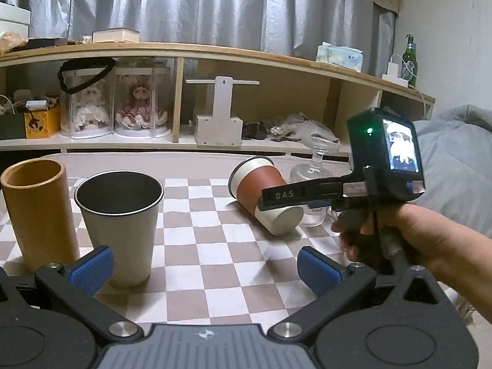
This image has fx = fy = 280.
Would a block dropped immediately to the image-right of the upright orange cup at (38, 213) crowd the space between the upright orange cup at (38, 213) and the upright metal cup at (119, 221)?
yes
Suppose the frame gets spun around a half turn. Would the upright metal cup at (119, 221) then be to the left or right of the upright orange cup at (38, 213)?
left
